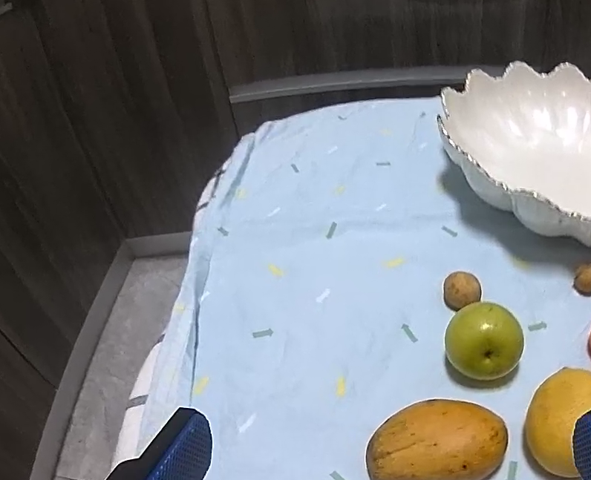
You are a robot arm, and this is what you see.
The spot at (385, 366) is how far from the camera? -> approx. 0.278 m
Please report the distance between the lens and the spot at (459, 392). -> approx. 0.253 m
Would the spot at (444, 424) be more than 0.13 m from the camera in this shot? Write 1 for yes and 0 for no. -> 1
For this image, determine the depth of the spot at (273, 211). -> approx. 0.418 m
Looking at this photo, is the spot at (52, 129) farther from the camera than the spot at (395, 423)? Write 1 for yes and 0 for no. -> 1
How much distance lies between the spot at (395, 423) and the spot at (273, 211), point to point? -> approx. 0.241 m
